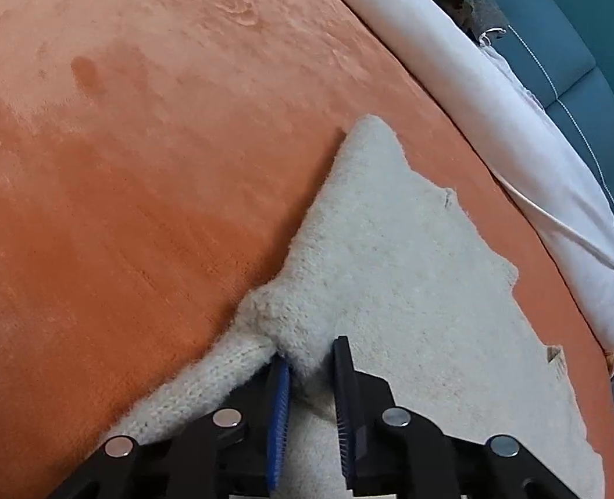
[INFO] farther item, the spot at (249, 68) vs the spot at (118, 277): spot at (249, 68)
[INFO] direct distance the spot at (118, 277)–the spot at (292, 100) (cm): 16.9
[INFO] depth gap the spot at (580, 110) vs the spot at (292, 100) (cm): 94.0
[INFO] point-to-point distance the spot at (249, 68)–the spot at (93, 42) (cm): 10.2
[INFO] farther one between the spot at (269, 421) and the spot at (93, 42): spot at (93, 42)
[INFO] camera-to-spot at (324, 385) distance (cm): 11.2
